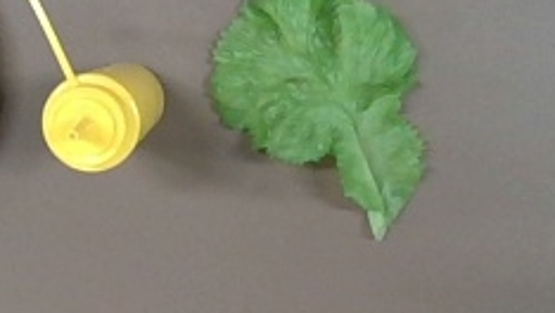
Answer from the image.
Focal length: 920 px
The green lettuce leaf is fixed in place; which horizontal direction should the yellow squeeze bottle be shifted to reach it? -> Right.
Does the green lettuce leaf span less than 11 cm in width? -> No.
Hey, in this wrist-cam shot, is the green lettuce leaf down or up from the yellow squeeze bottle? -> Up.
